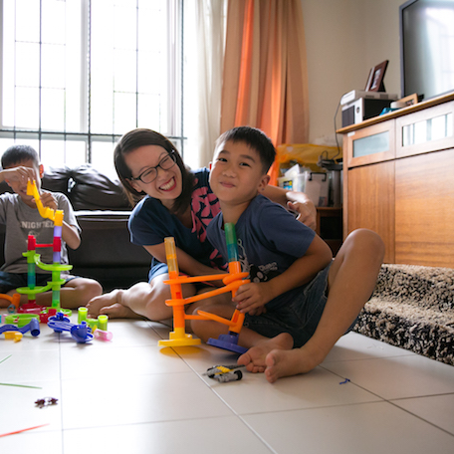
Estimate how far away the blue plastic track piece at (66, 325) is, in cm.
122.5
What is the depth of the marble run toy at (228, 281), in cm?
104.9
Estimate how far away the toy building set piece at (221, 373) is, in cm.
85.7
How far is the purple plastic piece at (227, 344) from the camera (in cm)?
103.9
